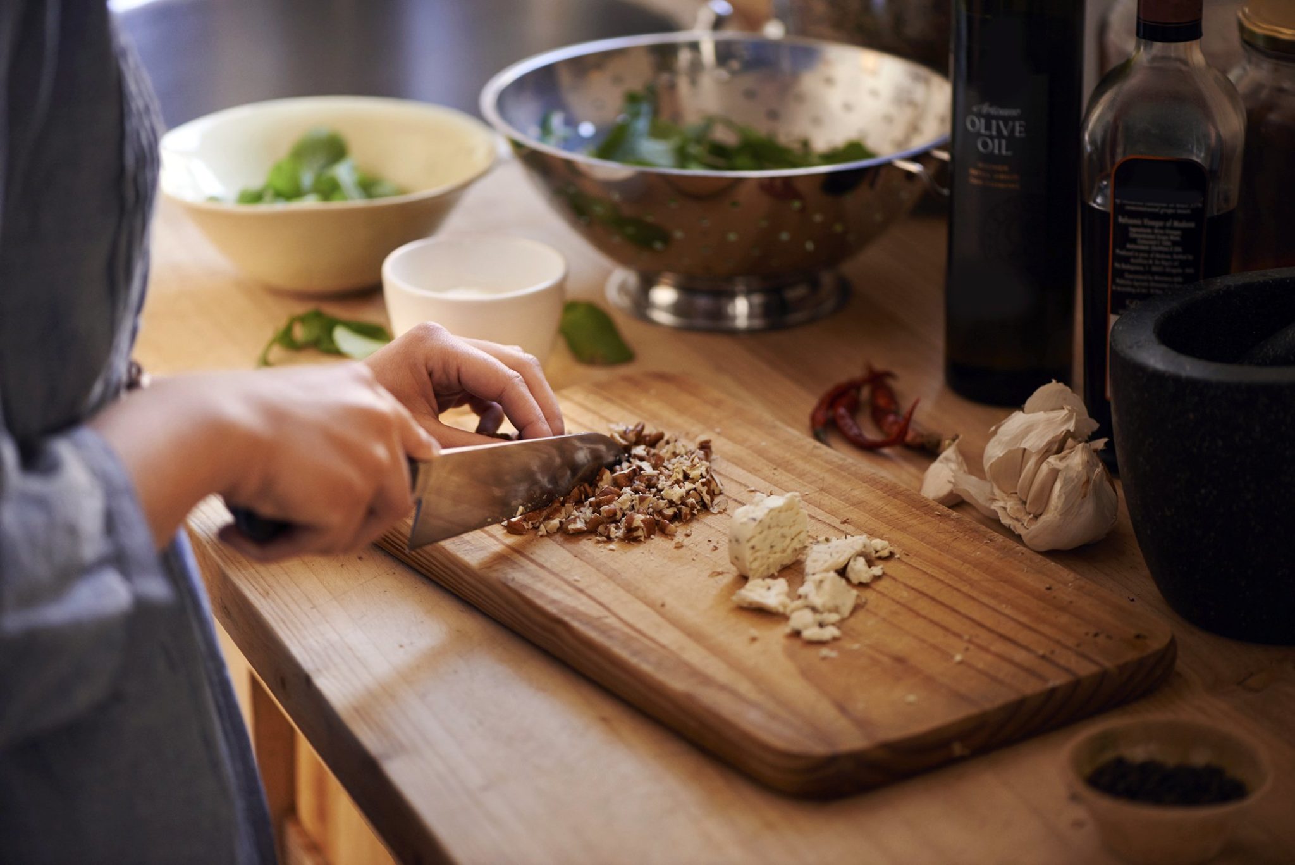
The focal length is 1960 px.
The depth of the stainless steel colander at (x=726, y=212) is 110.7 cm.
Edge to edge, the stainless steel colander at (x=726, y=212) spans 25.2 cm.
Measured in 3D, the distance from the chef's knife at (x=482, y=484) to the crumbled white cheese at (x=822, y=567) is 16.1 cm.
